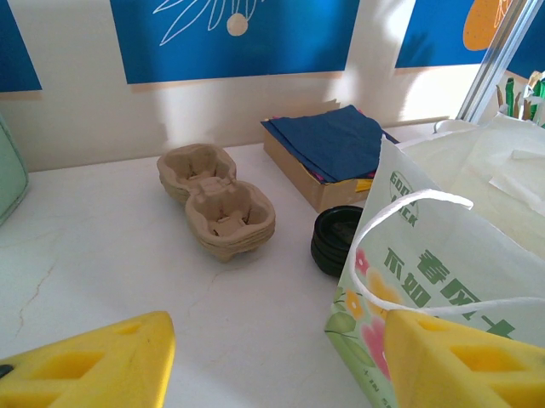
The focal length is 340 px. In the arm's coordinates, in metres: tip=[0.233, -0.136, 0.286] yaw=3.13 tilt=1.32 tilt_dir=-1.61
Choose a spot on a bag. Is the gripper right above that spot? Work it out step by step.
Bag: at (434, 254)
Where the gripper would land: below the image
Offset right in the image ≈ 0.098 m
Offset up in the image ≈ 0.082 m
Image right, in the arm's axes = (cos(yaw), sin(yaw)) = (cos(3.13), sin(3.13)) = (-1.000, 0.012)
Image up, in the arm's axes = (-sin(yaw), cos(yaw)) = (-0.012, -1.000)
Move = offset right * image right + offset up * image up = 0.098 * (-1.000, 0.012) + 0.082 * (-0.012, -1.000) = (-0.099, -0.081) m
Target = tip + move = (0.233, -0.136) + (-0.099, -0.081) = (0.134, -0.217) m
Distance to move = sqrt((-0.099)^2 + (-0.081)^2) = 0.128 m
Lined up (within 0.02 m)? 0.128 >= 0.02, so no
